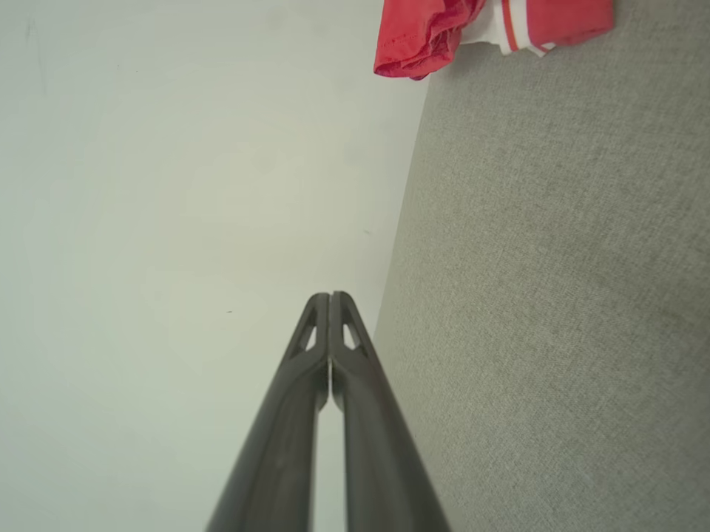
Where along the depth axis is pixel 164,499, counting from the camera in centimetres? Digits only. 66.6
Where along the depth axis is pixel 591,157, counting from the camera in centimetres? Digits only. 17.3
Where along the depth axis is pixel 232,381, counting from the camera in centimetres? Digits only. 67.2
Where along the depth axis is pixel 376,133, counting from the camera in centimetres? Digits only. 59.8
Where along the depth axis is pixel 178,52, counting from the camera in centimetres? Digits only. 52.6
